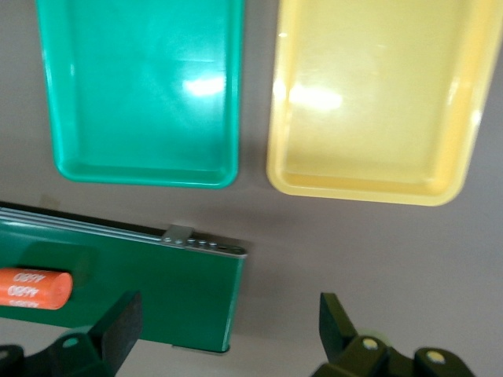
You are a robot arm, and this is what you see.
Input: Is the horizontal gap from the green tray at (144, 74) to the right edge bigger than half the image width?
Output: yes
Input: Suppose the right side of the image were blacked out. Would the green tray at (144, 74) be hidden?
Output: no
